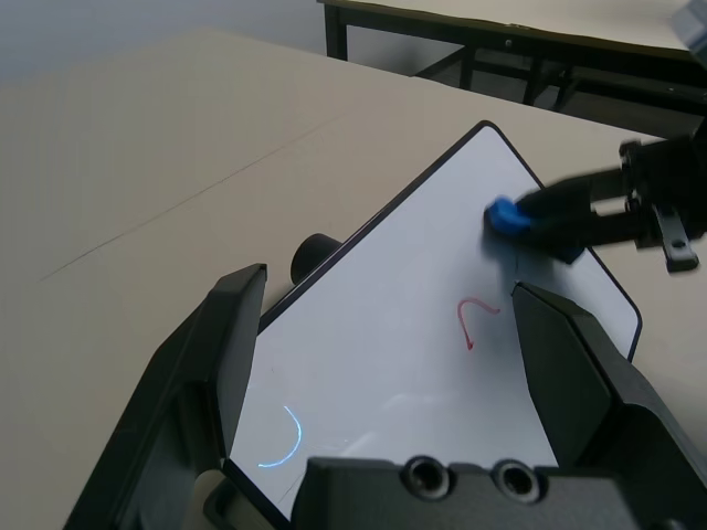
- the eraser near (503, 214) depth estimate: 26.6cm
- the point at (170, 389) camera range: 7.1cm
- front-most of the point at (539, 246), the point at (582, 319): The point at (582, 319)
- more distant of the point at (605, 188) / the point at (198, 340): The point at (605, 188)
